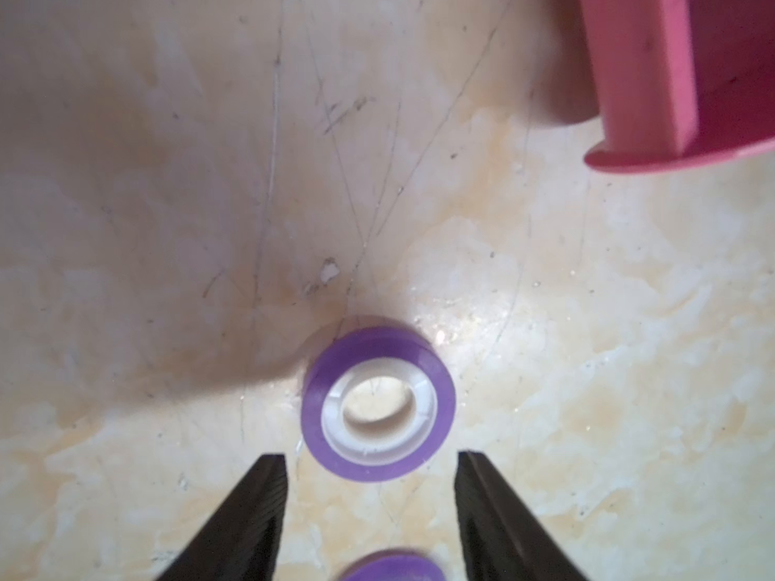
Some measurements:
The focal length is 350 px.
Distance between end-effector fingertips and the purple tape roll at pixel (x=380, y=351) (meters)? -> The gap between the jaw tips and the purple tape roll at pixel (x=380, y=351) is about 0.033 metres.
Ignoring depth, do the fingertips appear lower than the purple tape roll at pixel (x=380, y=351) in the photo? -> Yes.
